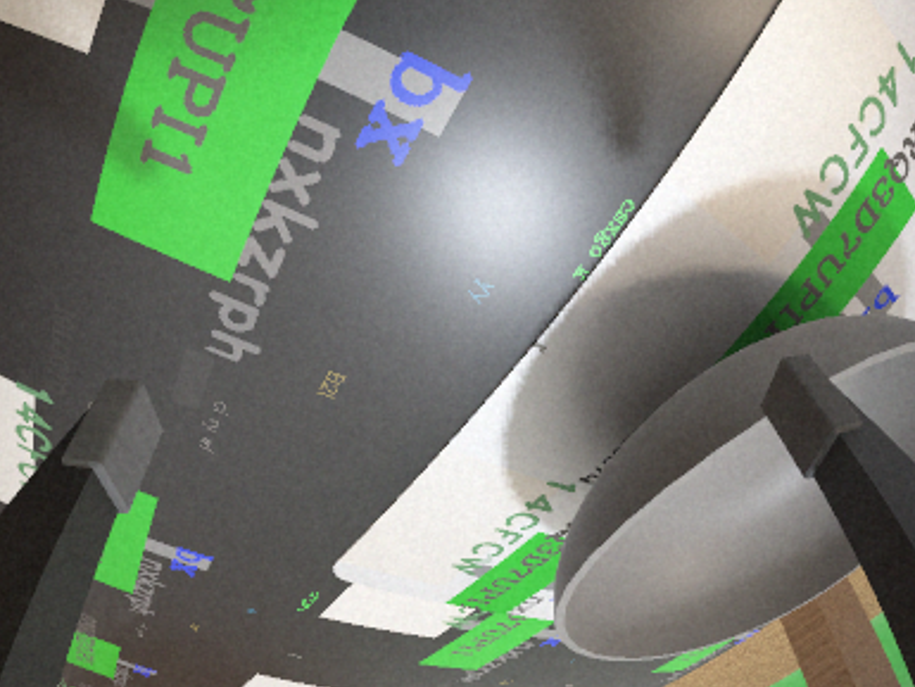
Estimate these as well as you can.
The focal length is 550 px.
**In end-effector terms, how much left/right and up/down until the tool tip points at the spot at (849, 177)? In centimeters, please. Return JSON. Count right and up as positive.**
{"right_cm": 12.2, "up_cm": 2.1}

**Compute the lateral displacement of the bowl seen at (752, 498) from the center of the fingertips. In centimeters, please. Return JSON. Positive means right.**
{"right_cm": 14.0}

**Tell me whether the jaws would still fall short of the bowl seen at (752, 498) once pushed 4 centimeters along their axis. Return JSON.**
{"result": true}

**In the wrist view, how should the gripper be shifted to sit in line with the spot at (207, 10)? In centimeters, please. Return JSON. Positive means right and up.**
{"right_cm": -5.4, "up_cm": 5.6}

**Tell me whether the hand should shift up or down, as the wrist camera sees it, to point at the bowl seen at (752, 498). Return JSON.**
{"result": "down"}

